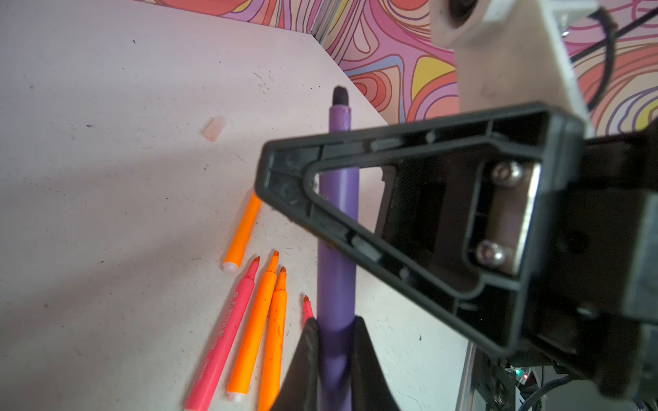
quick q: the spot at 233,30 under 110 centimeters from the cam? yes
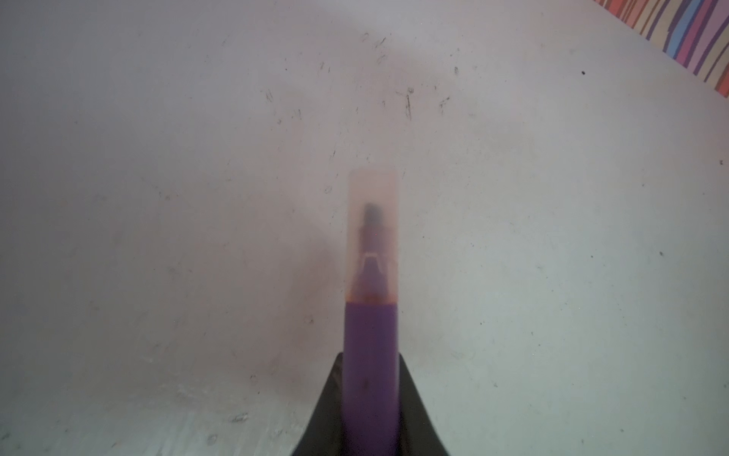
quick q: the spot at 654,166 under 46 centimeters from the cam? yes
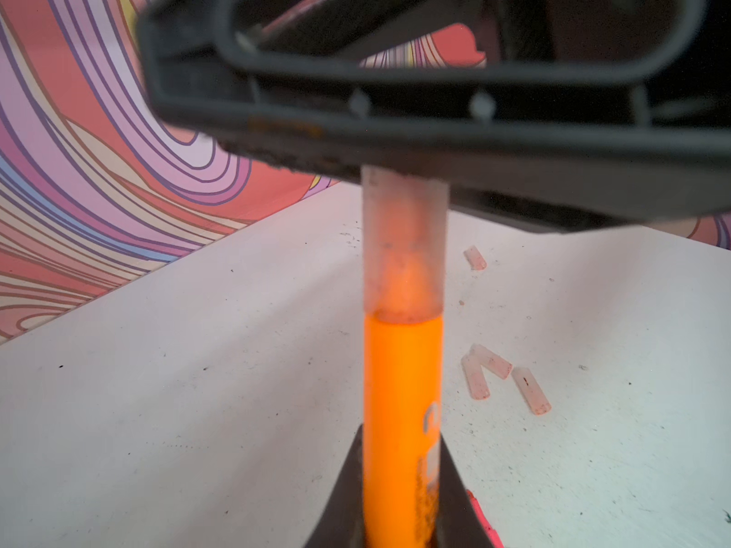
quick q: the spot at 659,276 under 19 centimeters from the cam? no
